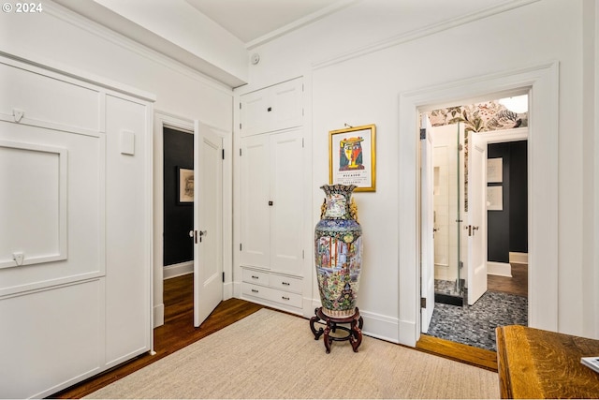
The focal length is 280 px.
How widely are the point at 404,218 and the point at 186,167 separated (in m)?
3.97

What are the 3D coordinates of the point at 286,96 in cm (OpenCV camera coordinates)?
(-14, -118, 313)

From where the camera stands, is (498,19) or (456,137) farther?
(456,137)

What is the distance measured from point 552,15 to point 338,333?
2917mm

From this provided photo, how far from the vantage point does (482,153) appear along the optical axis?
3.76 meters

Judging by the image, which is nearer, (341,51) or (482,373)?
(482,373)

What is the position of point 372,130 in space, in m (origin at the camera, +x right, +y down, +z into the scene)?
(0.67, -0.64, 2.54)

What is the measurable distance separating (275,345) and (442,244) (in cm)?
284

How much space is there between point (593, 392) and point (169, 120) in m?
3.28

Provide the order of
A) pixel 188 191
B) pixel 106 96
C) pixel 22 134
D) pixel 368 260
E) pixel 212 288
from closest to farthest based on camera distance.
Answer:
pixel 22 134, pixel 106 96, pixel 368 260, pixel 212 288, pixel 188 191

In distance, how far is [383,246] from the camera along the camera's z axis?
2.52m

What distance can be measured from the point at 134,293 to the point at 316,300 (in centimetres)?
168

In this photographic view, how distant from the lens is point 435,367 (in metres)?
2.03

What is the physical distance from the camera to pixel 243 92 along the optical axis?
352 centimetres

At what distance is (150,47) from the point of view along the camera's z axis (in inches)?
105

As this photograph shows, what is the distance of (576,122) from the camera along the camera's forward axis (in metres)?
1.78

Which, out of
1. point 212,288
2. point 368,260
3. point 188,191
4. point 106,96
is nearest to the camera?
point 106,96

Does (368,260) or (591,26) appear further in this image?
(368,260)

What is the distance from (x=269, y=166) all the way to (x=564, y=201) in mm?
2603

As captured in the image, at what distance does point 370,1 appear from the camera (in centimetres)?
254

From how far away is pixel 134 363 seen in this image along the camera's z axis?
2109 millimetres

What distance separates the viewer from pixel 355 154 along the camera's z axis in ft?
8.65

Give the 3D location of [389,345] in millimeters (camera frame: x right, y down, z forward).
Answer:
(779, 1251, 2373)
